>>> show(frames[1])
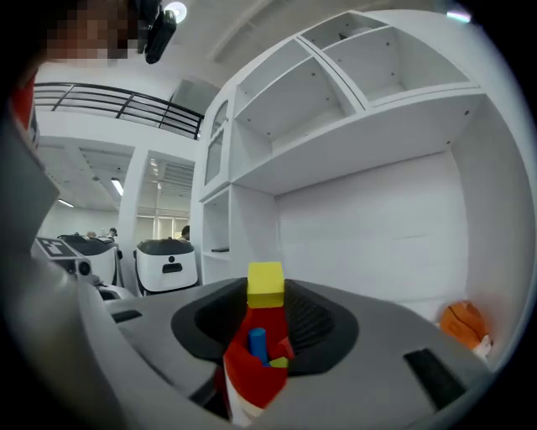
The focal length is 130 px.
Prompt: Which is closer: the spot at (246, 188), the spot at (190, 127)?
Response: Out of the spot at (246, 188) and the spot at (190, 127), closest to the camera is the spot at (246, 188).

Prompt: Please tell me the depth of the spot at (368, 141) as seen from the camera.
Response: The scene depth at the spot at (368, 141) is 204 millimetres.

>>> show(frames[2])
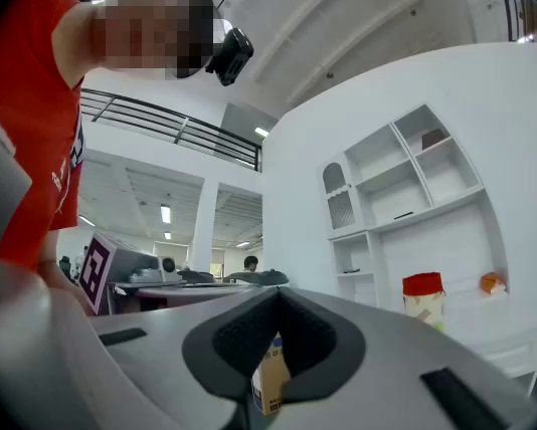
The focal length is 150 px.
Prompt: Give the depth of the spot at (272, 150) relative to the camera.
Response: From the lens, the spot at (272, 150) is about 2673 millimetres away.

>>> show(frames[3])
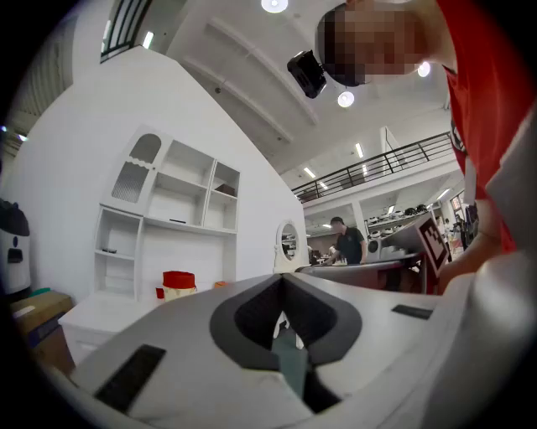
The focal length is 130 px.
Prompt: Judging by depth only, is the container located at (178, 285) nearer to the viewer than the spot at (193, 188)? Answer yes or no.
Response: Yes.

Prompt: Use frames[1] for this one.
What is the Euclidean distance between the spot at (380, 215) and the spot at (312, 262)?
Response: The 3D distance between the spot at (380, 215) and the spot at (312, 262) comes to 270 millimetres.

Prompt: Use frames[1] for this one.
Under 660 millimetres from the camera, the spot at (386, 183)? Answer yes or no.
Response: Yes.

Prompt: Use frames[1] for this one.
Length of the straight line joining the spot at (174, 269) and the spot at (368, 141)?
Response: A string stretched from the spot at (174, 269) to the spot at (368, 141) would measure 1303 millimetres.

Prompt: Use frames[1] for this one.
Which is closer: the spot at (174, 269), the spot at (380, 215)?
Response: Looking at the spot at (174, 269) and the spot at (380, 215), the camera sits closer to the spot at (380, 215).

